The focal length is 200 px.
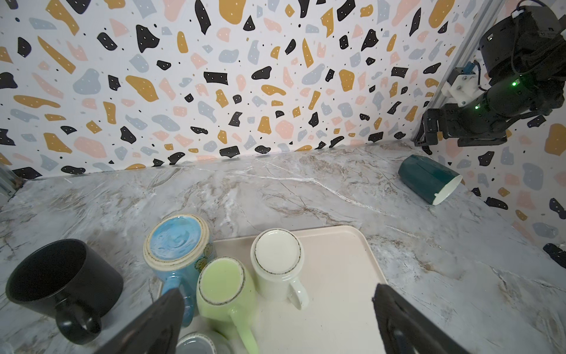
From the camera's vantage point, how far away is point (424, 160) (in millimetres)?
489

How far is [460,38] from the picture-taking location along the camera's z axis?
1.757 feet

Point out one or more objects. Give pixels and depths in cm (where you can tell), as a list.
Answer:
- dark teal mug [425,179]: 46.8 cm
- blue mug [176,242]: 26.1 cm
- cream mug [277,260]: 28.7 cm
- black mug [61,285]
- table [276,196]: 48.1 cm
- pale green mug [223,285]: 24.0 cm

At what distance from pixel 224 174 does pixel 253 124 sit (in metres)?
0.156

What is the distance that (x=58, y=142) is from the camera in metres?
0.456

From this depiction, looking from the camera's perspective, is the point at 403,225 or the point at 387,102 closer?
the point at 403,225

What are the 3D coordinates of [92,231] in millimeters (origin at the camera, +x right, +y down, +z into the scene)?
(-373, 87, 395)

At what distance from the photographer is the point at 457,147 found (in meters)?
0.615

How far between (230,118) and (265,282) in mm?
401

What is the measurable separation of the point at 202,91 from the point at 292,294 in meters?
0.447

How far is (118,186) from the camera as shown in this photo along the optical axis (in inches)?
18.72

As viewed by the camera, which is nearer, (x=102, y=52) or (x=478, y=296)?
(x=478, y=296)

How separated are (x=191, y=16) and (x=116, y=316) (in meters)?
0.502

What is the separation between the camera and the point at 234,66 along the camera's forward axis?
1.487 ft

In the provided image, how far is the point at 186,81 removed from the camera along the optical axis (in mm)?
446

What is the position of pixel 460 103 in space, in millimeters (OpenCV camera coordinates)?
(342, -143, 375)

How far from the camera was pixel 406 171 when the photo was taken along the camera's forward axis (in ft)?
1.670

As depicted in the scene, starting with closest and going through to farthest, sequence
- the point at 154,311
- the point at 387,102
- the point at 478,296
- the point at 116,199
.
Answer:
the point at 154,311, the point at 478,296, the point at 116,199, the point at 387,102
